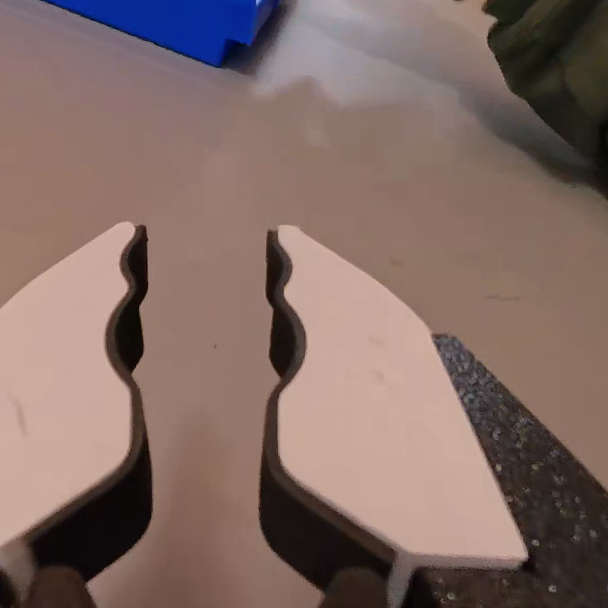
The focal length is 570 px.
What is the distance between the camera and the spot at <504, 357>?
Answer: 12 inches.
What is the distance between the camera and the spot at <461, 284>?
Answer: 13 inches.
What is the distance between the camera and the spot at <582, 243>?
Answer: 15 inches.
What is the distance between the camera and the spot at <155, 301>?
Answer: 10 inches.
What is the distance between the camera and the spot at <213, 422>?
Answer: 9 inches.
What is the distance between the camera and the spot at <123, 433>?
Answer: 3 inches.
